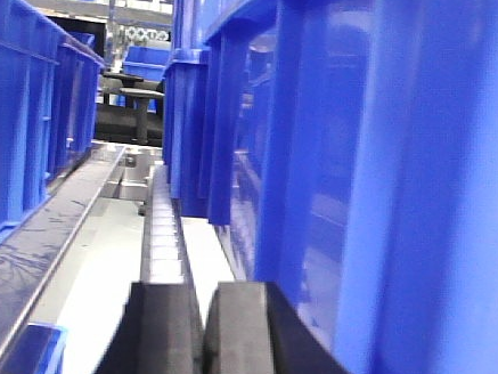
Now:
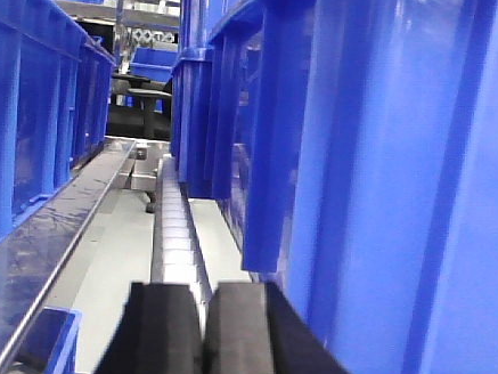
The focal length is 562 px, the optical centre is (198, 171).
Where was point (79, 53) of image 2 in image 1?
[56, 54]
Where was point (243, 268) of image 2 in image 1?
hidden
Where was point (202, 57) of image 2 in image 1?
[196, 59]
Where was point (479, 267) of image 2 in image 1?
out of view
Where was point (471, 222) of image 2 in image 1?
out of view
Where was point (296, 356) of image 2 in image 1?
on the gripper
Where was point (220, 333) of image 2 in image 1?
on the gripper
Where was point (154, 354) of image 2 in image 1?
on the gripper
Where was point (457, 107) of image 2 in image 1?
out of view
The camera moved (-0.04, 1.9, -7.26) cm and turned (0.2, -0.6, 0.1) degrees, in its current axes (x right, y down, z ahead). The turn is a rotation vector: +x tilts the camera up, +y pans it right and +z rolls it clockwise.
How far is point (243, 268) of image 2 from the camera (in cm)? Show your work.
In image 1: hidden, so can't triangulate
Estimated depth ≈ 33.2 cm
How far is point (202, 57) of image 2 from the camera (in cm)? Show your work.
In image 1: (196, 59)
Lens distortion: small
Without the rotation = (196, 59) rotated by (-0.2, 0.6, -0.1) degrees = (202, 61)
Parallax in y = 61 - 57 = 4 px, too small to triangulate
Estimated depth ≈ 63.6 cm
